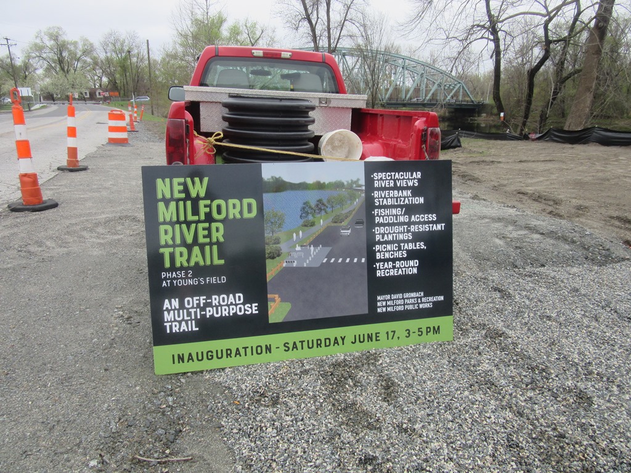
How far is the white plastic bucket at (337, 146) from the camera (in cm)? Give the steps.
Opposite edges: (318, 145), (362, 145)
Physical size ~ 34.4 cm
Size in pixels = 362 - 318 = 44 px
Focal length ~ 460 px
Depth = focal length * physical size / size in pixels = 460 * 34.4 / 44 = 359.6 cm
